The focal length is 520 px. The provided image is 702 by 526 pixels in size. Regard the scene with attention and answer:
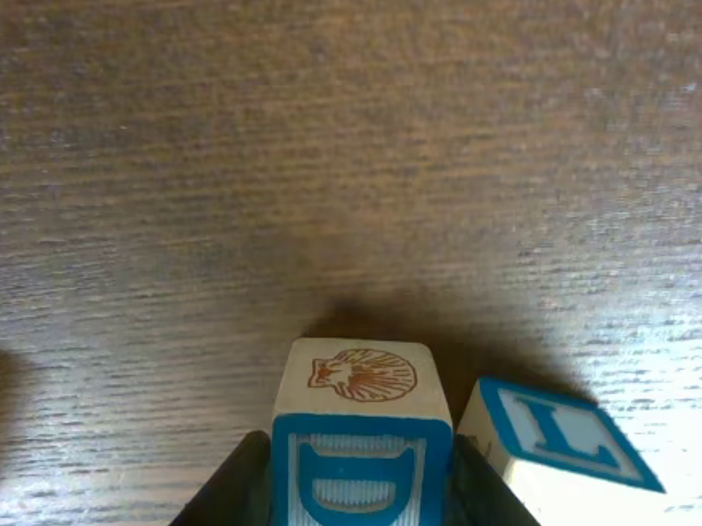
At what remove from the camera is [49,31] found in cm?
9.8

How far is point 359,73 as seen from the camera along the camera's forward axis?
0.322 feet

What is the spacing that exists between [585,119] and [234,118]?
0.220ft

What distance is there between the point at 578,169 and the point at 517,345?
0.04m

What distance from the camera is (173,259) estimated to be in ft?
0.36

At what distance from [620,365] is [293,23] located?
0.10 metres

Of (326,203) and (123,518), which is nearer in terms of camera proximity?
(326,203)

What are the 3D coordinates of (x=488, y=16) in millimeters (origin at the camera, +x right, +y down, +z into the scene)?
(25, -45, 95)

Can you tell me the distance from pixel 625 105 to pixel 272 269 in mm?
76

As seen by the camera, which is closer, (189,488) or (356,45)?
(356,45)

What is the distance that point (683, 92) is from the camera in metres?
0.10

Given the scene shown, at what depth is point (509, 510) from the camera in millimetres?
65

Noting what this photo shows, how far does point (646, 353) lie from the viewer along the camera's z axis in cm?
11.1

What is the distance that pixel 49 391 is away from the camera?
11.8cm

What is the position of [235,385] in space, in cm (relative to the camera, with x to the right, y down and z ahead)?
(-2.6, 2.7, 11.6)

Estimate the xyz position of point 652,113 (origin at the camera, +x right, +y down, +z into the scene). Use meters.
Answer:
(0.057, -0.029, 0.099)

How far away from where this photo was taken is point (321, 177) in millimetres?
104

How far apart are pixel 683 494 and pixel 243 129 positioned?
129mm

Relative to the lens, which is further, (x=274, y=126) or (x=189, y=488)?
(x=189, y=488)

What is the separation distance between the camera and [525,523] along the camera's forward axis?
62mm

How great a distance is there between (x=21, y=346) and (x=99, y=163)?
1.81 inches
